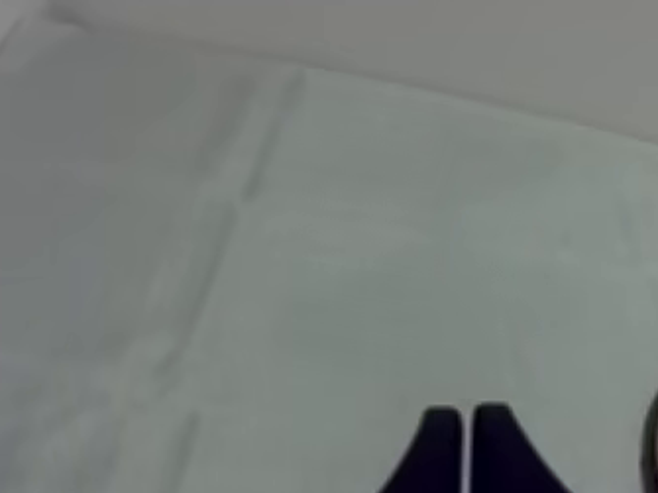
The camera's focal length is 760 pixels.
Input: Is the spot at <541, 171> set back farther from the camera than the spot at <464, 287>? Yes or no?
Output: Yes
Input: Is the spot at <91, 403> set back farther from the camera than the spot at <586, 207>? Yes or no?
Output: No
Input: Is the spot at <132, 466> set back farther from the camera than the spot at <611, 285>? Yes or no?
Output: No
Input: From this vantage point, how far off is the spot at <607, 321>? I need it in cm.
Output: 45
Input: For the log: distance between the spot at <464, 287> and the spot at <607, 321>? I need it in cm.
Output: 9
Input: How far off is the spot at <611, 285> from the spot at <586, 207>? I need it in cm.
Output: 9
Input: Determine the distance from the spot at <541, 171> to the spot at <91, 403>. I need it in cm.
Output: 40
